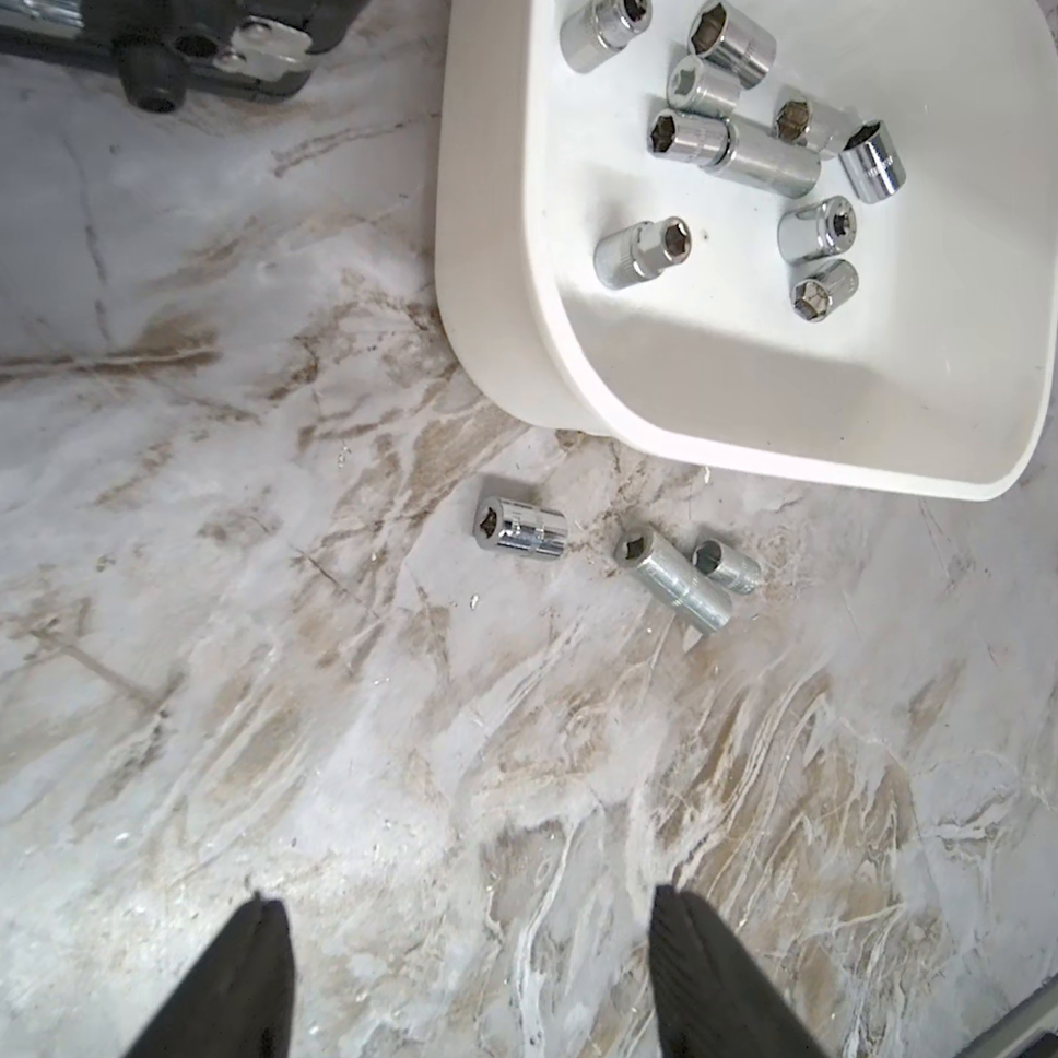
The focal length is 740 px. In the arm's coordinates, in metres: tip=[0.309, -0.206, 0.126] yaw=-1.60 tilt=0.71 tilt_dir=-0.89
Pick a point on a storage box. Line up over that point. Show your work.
Storage box: pixel (495, 285)
Where the gripper would land: (240, 716)
Offset right in the picture ≈ 0.044 m
Offset up in the picture ≈ 0.096 m
Picture right, in the arm's axes = (cos(yaw), sin(yaw)) = (cos(-1.60), sin(-1.60)) = (-0.029, -1.000)
Picture up, in the arm's axes = (-sin(yaw), cos(yaw)) = (1.000, -0.029)
Move = offset right × picture right + offset up × picture up = 0.044 × (-0.029, -1.000) + 0.096 × (1.000, -0.029) = (0.095, -0.047) m
Goal = tip + move = (0.309, -0.206) + (0.095, -0.047) = (0.404, -0.253) m
Distance to move = √(0.095² + (-0.047)²) = 0.106 m
Lined up to begin with (within 0.02 m)? 0.106 ≥ 0.02, so no
